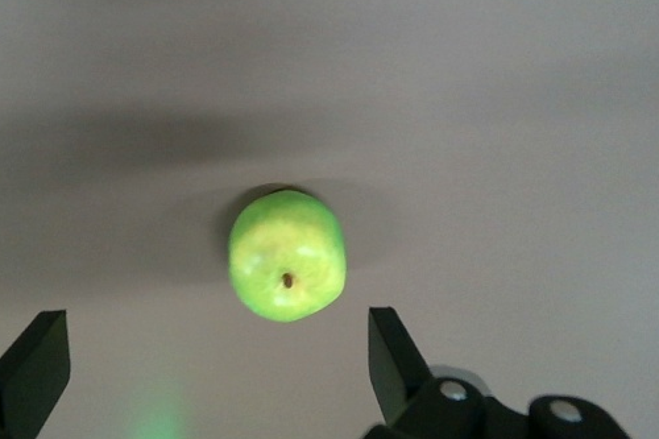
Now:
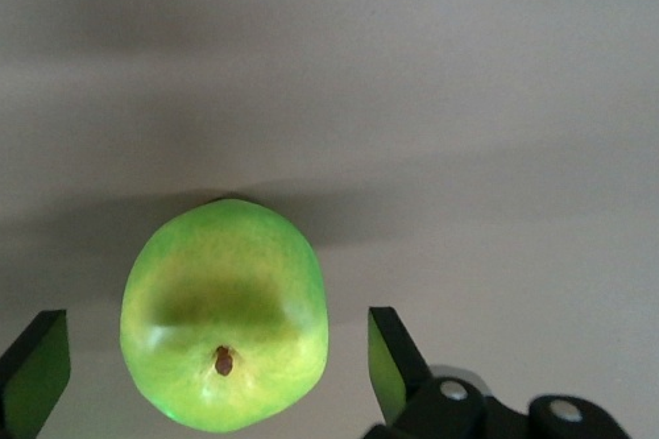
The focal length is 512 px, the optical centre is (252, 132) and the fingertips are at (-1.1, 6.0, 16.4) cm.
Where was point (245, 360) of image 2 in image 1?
[300, 280]
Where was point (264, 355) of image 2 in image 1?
[310, 277]
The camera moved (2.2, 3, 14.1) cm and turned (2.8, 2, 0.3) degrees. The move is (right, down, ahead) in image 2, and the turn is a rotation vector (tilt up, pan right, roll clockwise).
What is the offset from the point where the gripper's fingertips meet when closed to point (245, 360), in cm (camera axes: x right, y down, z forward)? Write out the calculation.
Match in image 1: (300, 280)
Lens distortion: small
Without the rotation = (300, 280) rotated by (-2.8, -2, -0.3) degrees = (283, 307)
Parallax in y = 307 - 360 = -53 px
Pixels from centre = 307 - 132 = 175 px
Depth = (focal length × move down - pixels from centre × move ahead) / parallax = (512 × 3 - 175 × 14.1) / (-53) = (1536 - 2467.5) / (-53) = -931.5 / (-53) = 17.6 cm
Right of the camera = (x - centre x) × depth / focal length = (245 - 252) × 17.6 / 512 = -0.2 cm
Down from the camera = (y - centre y) × depth / focal length = (360 - 132) × 17.6 / 512 = 7.8 cm
From the fingertips = (right, down, depth) - fingertips = (-0.2, 7.8, 17.6) - (-1.1, 6.0, 16.4) = (0.9, 1.8, 1.2) cm
Between the fingers? no
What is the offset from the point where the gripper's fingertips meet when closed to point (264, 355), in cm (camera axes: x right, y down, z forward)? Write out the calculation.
Match in image 1: (310, 277)
Lens distortion: small
Without the rotation = (310, 277) rotated by (-2.8, -2, -0.3) degrees = (294, 304)
Parallax in y = 304 - 355 = -51 px
Pixels from centre = 304 - 132 = 172 px
Depth = (focal length × move down - pixels from centre × move ahead) / parallax = (512 × 3 - 172 × 14.1) / (-51) = (1536 - 2425.2) / (-51) = -889.2 / (-51) = 17.4 cm
Right of the camera = (x - centre x) × depth / focal length = (264 - 252) × 17.4 / 512 = 0.4 cm
Down from the camera = (y - centre y) × depth / focal length = (355 - 132) × 17.4 / 512 = 7.6 cm
From the fingertips = (right, down, depth) - fingertips = (0.4, 7.6, 17.4) - (-1.1, 6.0, 16.4) = (1.5, 1.6, 1.0) cm
Between the fingers? no
